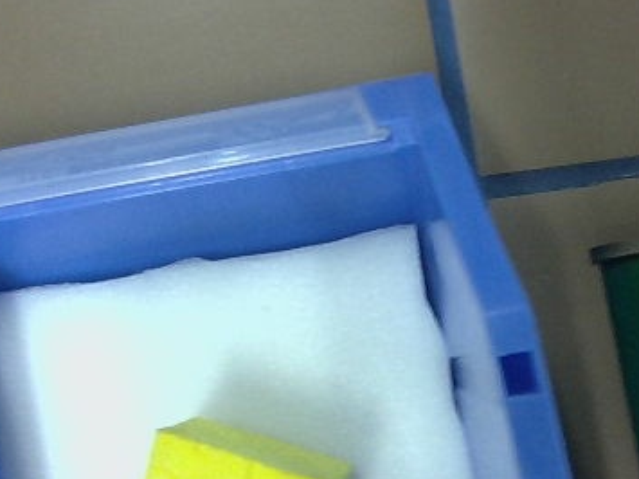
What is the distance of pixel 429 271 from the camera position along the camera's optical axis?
1.007 feet

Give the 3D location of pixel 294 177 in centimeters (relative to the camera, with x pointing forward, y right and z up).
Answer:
(28.5, -0.8, 2.1)

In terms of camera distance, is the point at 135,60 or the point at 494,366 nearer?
the point at 494,366

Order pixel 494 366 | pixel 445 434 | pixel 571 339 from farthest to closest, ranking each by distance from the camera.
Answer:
pixel 571 339, pixel 445 434, pixel 494 366

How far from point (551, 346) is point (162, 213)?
0.162m

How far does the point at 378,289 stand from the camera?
31.0 centimetres

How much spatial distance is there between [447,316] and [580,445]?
9.6 cm

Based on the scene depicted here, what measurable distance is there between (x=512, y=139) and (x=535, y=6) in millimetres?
58

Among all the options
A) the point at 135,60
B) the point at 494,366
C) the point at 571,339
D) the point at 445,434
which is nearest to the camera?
the point at 494,366

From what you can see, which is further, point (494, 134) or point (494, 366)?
point (494, 134)

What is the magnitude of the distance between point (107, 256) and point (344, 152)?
10.0 centimetres

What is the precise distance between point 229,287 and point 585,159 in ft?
0.505

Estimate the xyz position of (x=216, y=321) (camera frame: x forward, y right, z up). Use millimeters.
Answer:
(314, -38, -31)

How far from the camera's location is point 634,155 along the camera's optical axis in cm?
33.8

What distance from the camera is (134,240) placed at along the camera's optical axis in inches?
12.05

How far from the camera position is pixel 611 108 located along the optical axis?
0.341 metres

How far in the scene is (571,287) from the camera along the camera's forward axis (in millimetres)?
333

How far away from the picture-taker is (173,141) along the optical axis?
29.6cm

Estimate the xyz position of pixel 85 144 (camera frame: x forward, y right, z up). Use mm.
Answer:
(304, -84, 34)

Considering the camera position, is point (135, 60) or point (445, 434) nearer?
point (445, 434)

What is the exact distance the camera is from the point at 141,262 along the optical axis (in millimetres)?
319

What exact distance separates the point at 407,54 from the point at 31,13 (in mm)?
162

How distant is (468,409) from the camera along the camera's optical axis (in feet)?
0.900
